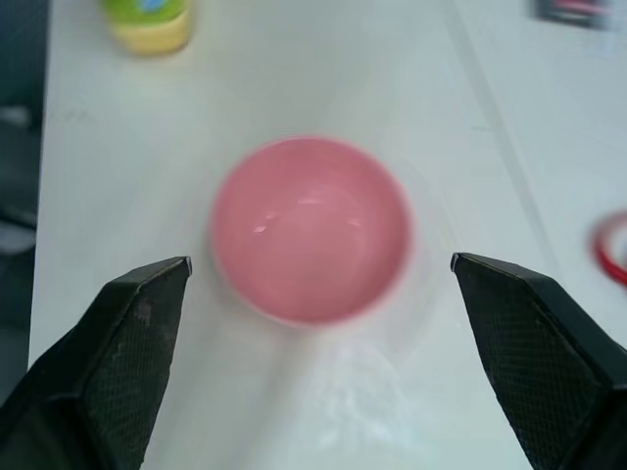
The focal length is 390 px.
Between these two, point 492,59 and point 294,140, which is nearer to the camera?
point 294,140

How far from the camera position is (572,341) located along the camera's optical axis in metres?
0.062

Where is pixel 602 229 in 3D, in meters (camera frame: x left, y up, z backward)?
(-0.249, 0.004, -0.322)

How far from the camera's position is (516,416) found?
76mm

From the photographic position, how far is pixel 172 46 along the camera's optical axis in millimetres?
336

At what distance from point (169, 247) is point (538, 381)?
0.249 m

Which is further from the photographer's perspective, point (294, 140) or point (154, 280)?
point (294, 140)

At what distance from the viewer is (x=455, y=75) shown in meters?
0.368

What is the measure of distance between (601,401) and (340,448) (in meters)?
0.223

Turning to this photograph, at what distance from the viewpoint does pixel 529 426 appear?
72 millimetres

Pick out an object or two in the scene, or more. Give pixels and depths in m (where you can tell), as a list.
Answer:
- pink bowl [309,228]: 0.284 m
- pale table [119,156]
- yellow bottle [150,22]: 0.303 m
- scissors handle [609,247]: 0.315 m
- dark packet [580,9]

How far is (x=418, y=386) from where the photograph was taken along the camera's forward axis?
0.262m

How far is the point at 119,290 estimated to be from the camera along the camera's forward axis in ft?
0.241

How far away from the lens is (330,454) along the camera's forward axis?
0.245 metres

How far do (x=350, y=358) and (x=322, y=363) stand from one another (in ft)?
0.063

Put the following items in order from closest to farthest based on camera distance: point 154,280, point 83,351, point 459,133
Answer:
point 83,351
point 154,280
point 459,133

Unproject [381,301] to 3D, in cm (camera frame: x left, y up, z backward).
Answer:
(-4.8, -4.4, -25.4)
